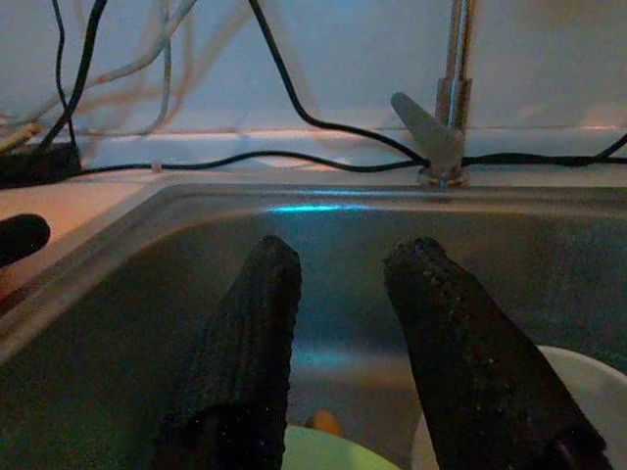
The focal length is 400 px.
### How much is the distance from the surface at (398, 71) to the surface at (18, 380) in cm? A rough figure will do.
35 cm

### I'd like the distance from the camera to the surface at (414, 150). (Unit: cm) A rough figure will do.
38 cm

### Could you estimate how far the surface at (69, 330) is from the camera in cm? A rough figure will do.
21 cm

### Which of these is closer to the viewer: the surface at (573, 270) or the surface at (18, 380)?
The surface at (18, 380)

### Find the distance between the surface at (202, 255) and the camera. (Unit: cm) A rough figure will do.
32 cm

